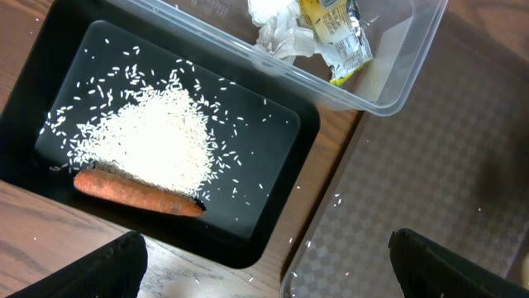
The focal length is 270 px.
would 7 cm of forward travel leave the gripper short of the black tray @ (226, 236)
Yes.
left shift needed to align gripper with the black tray?
Yes.
